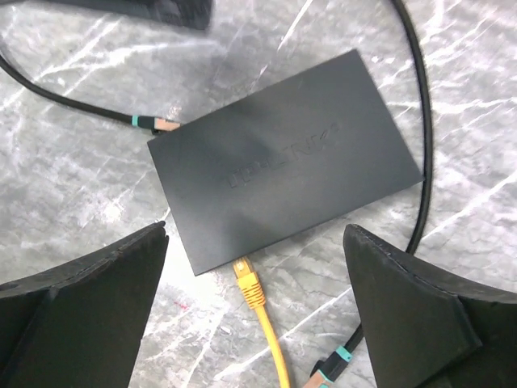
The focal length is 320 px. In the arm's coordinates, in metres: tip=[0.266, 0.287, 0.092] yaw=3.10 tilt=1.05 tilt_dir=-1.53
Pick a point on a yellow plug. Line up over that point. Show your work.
Yellow plug: pixel (248, 282)
Going straight down, the gripper lands at: (268, 235)
Offset right in the image ≈ -0.015 m
Offset up in the image ≈ -0.030 m
Image right, in the arm's axes = (cos(yaw), sin(yaw)) = (cos(3.10), sin(3.10)) = (-0.999, 0.042)
Image up, in the arm's axes = (-sin(yaw), cos(yaw)) = (-0.042, -0.999)
Move = offset right * image right + offset up * image up = -0.015 * (-0.999, 0.042) + (-0.030) * (-0.042, -0.999) = (0.016, 0.029) m
Target = tip + move = (0.266, 0.287) + (0.016, 0.029) = (0.282, 0.316) m
Distance to move = sqrt(0.016^2 + 0.029^2) = 0.033 m
Already lined up (within 0.02 m)? 0.033 >= 0.02, so no
